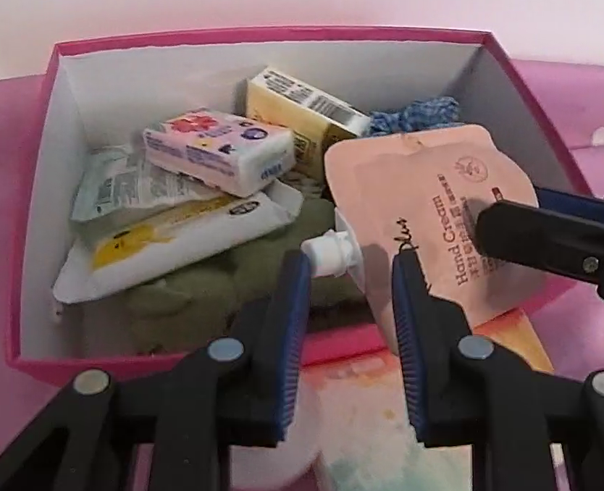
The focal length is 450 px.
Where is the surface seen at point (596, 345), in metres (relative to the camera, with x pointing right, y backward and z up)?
(0.185, -0.239, -0.075)

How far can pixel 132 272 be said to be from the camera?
19.6 centimetres

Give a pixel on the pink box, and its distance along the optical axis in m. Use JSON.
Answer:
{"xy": [29, 206], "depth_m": 0.168}

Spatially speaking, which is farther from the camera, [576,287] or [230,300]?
[576,287]

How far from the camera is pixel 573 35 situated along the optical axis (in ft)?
1.065

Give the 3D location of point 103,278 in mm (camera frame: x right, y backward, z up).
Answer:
(-92, -194, -18)

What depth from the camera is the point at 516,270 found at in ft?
0.498

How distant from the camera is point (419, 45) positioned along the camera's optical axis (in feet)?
0.825

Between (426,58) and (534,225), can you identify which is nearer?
(534,225)

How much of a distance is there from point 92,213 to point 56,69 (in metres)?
0.080

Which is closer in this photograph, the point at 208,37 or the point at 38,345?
the point at 38,345

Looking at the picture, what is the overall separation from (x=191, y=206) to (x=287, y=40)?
0.103m

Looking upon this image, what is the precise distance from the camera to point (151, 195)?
0.234 m

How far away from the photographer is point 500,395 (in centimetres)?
6.9

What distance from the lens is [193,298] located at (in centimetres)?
20.0

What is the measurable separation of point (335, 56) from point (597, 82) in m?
0.300

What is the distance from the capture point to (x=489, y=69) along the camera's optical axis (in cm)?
26.2

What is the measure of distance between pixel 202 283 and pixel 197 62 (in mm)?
121
